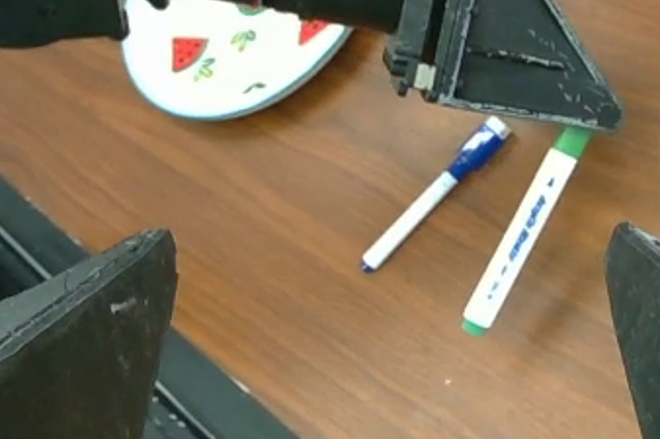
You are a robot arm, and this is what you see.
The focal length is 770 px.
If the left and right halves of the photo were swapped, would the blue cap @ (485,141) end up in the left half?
yes
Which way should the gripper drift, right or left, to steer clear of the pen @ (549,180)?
left
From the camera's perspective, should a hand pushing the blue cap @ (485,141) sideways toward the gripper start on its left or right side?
right
